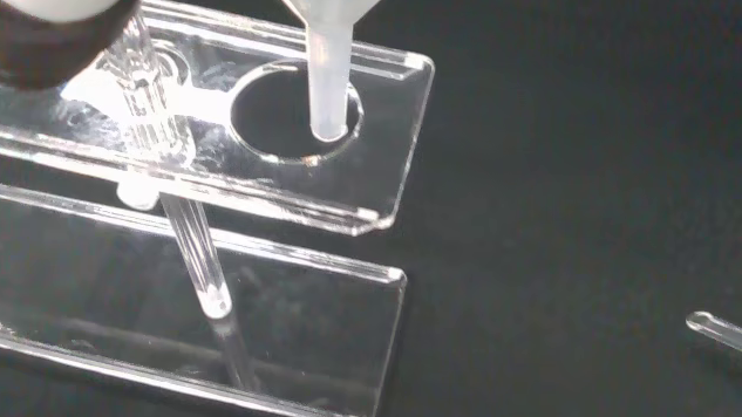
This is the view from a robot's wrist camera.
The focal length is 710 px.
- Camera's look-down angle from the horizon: 55°
